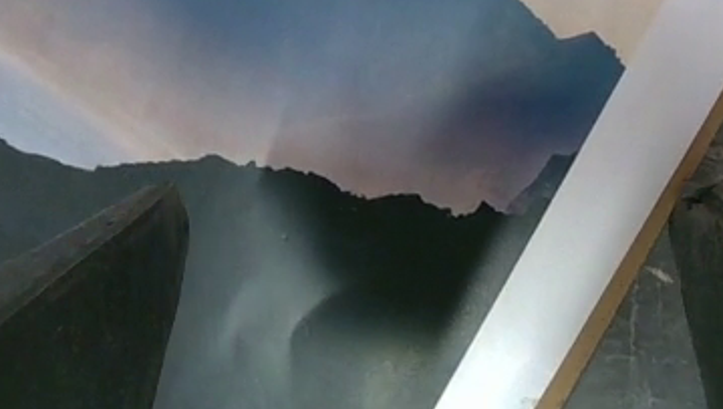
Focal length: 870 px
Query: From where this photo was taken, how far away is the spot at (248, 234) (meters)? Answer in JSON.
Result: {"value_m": 0.184}
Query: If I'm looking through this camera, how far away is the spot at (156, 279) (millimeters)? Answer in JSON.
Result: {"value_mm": 137}
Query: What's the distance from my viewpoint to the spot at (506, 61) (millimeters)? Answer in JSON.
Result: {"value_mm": 157}
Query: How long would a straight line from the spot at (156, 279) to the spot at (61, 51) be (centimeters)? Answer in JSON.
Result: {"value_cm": 8.0}
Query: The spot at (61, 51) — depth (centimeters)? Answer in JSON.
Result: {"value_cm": 19.4}
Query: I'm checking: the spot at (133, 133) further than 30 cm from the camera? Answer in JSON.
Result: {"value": false}
